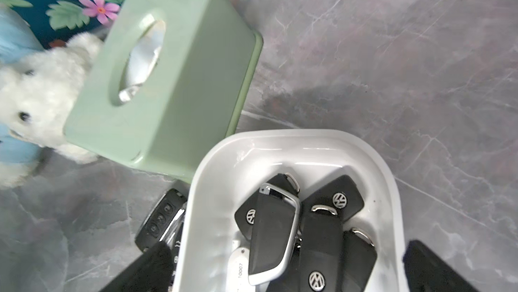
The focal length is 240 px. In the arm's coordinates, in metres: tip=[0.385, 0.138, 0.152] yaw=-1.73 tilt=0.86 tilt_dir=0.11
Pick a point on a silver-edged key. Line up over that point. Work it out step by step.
Silver-edged key: at (274, 235)
Going straight down, the gripper lands at: (321, 234)
Error right in the picture ≈ -0.041 m
Error up in the picture ≈ -0.003 m
Picture right, in the arm's axes = (cos(yaw), sin(yaw)) = (cos(-1.73), sin(-1.73)) = (-0.159, -0.987)
Picture up, in the arm's axes = (-sin(yaw), cos(yaw)) = (0.987, -0.159)
Move = error right · picture right + error up · picture up = -0.041 · (-0.159, -0.987) + (-0.003) · (0.987, -0.159) = (0.004, 0.041) m
Goal = tip + move = (0.385, 0.138) + (0.004, 0.041) = (0.389, 0.179) m
Distance to move = √(0.004² + 0.041²) = 0.041 m
Lined up before moving (within 0.02 m)? 0.041 ≥ 0.02, so no
